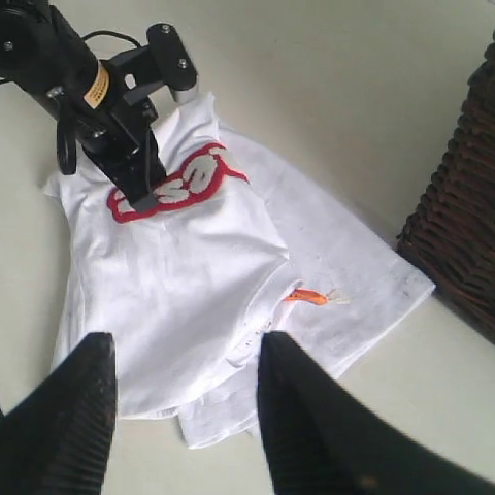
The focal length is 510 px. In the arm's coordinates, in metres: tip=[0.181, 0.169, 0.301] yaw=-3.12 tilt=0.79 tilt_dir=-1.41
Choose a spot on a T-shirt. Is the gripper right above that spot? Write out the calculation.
T-shirt: at (187, 269)
Spot straight below the gripper: (229, 432)
Gap right in the picture ≈ -0.035 m
Gap up in the picture ≈ 0.137 m
Picture right, in the arm's axes = (cos(yaw), sin(yaw)) = (cos(-3.12), sin(-3.12)) = (-1.000, -0.022)
Picture up, in the arm's axes = (-sin(yaw), cos(yaw)) = (0.022, -1.000)
Move = gap right · picture right + gap up · picture up = -0.035 · (-1.000, -0.022) + 0.137 · (0.022, -1.000) = (0.038, -0.136) m
Goal = tip + move = (0.181, 0.169) + (0.038, -0.136) = (0.219, 0.033) m
Length of the move = √(0.038² + (-0.136)²) = 0.141 m
Lined up (within 0.02 m)? 0.141 ≥ 0.02, so no
